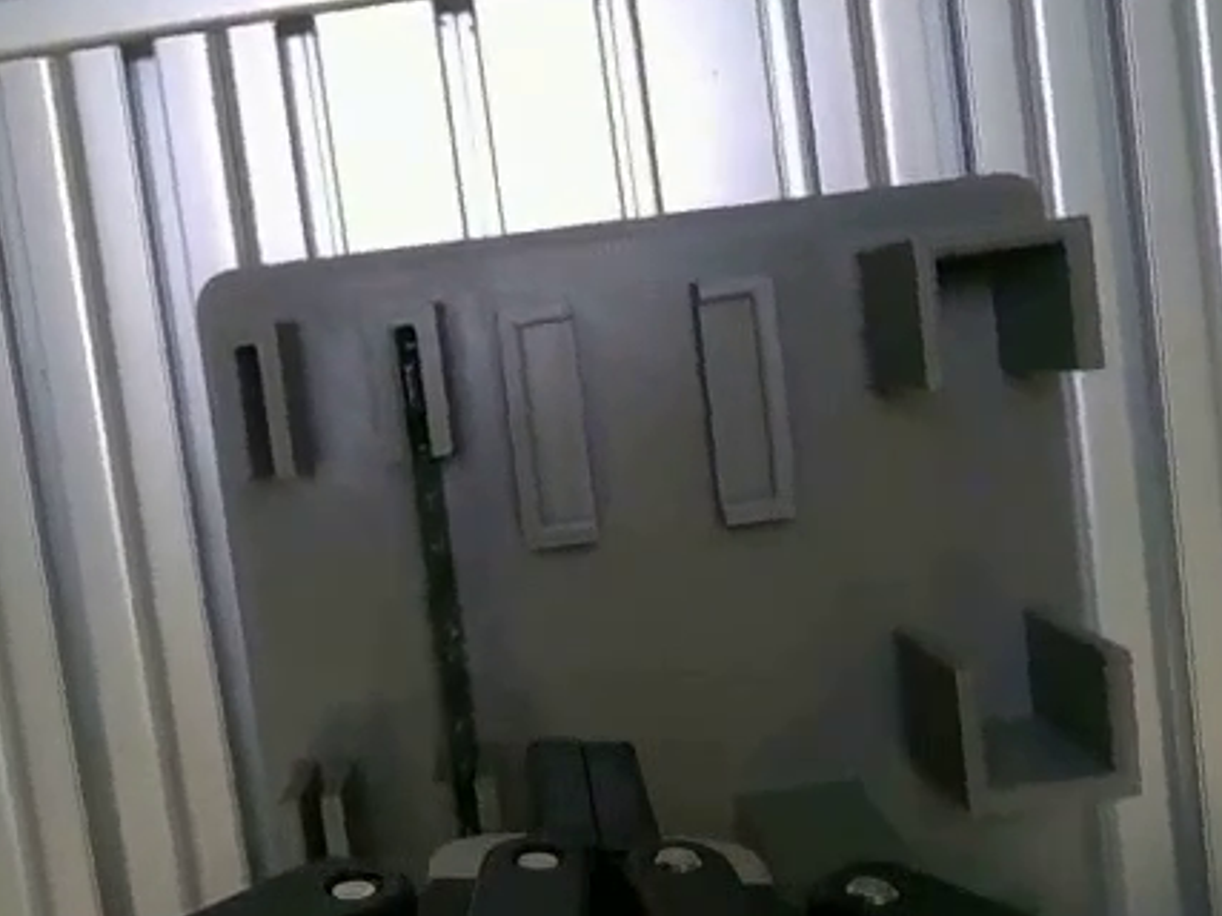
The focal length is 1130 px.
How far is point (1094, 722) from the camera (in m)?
0.248
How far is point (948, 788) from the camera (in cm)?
25.3
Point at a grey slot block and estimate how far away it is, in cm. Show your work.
Position in the image: (736, 313)
Endpoints: (731, 282), (760, 523)
Apparent size = sqrt((760 - 731)^2 + (523 - 282)^2) = 243 px
Real size: about 5.7 cm
Depth = focal length * real size / apparent size = 1130 * 5.7 / 243 = 26.5 cm
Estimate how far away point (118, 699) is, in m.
0.288
